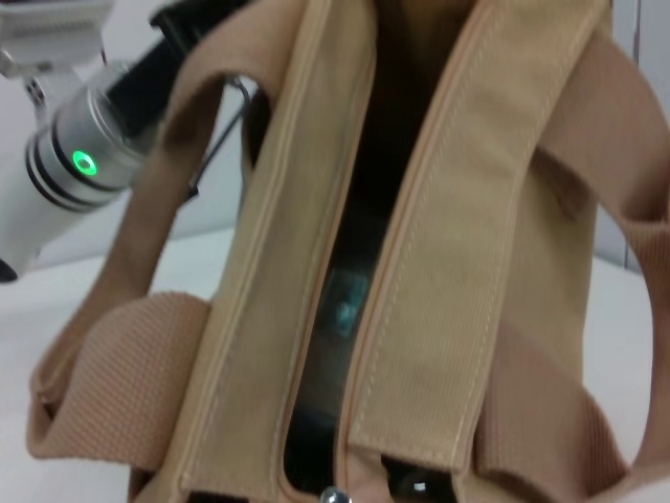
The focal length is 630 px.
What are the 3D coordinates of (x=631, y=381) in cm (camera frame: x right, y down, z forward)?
(20.2, 9.0, 44.7)

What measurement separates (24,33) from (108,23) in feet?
1.519

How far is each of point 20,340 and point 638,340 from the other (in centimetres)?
54.7

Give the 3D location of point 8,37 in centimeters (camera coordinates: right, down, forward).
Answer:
(-17.1, -11.1, 32.8)

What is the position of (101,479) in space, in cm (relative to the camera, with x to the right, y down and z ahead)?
(-15.2, 14.3, 40.3)

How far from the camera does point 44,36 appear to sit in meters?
0.344

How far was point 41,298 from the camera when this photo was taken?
0.701 m

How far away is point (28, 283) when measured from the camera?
0.746 metres

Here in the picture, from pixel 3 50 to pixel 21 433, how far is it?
27.2 cm

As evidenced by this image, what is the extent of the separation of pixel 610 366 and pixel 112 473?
1.153 feet

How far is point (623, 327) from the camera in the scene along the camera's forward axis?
516 mm

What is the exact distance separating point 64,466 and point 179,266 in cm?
35.4

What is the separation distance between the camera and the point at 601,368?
466mm

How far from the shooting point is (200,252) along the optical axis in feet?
2.597

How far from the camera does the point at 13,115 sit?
2.441ft

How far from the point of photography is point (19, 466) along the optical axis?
1.389 ft

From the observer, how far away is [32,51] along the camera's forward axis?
0.345 m
